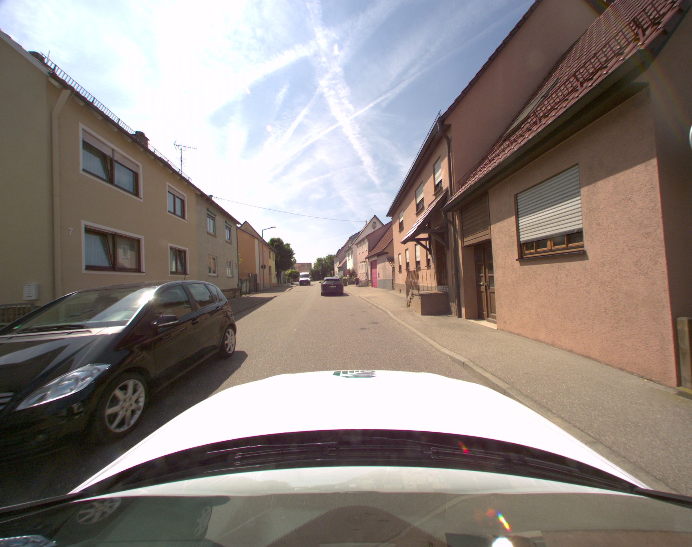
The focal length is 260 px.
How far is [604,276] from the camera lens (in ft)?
11.7

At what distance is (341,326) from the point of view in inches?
294

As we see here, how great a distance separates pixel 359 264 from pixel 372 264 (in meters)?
6.42

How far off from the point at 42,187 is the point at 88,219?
125cm

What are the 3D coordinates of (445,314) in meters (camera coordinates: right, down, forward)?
(3.20, 1.41, 8.76)

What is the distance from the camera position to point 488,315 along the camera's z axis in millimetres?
7269

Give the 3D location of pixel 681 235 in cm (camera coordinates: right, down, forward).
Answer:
(377, -41, 295)

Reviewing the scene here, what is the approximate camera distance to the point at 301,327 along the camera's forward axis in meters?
7.51

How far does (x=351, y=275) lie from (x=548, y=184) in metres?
35.7

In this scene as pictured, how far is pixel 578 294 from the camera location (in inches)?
156

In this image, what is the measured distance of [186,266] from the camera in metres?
13.5

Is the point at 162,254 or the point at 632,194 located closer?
the point at 632,194

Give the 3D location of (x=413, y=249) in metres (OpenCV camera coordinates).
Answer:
(3.34, -1.21, 13.76)

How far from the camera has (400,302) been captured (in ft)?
40.5

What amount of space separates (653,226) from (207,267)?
18.1 meters

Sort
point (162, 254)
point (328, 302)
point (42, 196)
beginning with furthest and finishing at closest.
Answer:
1. point (328, 302)
2. point (162, 254)
3. point (42, 196)

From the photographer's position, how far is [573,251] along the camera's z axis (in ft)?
13.1

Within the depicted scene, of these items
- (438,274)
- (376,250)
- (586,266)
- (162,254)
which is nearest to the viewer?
(586,266)

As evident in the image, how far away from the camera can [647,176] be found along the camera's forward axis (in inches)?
117

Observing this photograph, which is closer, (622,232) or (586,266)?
(622,232)

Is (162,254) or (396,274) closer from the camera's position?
(162,254)

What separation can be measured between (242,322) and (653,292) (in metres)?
6.78

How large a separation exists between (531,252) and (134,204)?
1260cm
